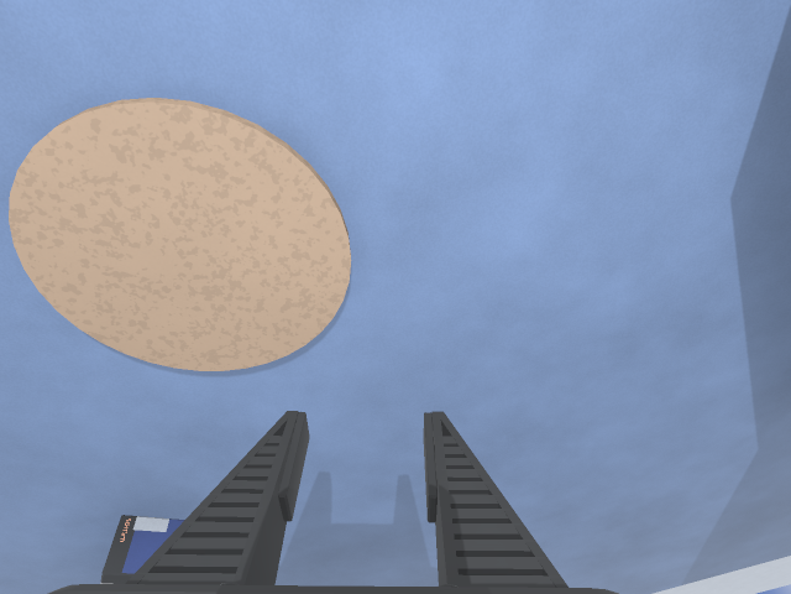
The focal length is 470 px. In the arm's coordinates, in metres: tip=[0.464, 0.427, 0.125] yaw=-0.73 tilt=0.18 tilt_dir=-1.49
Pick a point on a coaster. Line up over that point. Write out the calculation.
Coaster: at (181, 234)
Going straight down, the gripper lands at: (354, 286)
Error right in the picture ≈ -0.054 m
Error up in the picture ≈ 0.030 m
Picture right, in the arm's axes = (cos(yaw), sin(yaw)) = (cos(-0.73), sin(-0.73)) = (0.745, -0.667)
Picture up, in the arm's axes = (-sin(yaw), cos(yaw)) = (0.667, 0.745)
Move = error right × picture right + error up × picture up = -0.054 × (0.745, -0.667) + 0.030 × (0.667, 0.745) = (-0.020, 0.058) m
Goal = tip + move = (0.464, 0.427) + (-0.020, 0.058) = (0.444, 0.485) m
Length of the move = √((-0.020)² + 0.058²) = 0.061 m
Lined up before moving (within 0.02 m)? 0.061 ≥ 0.02, so no
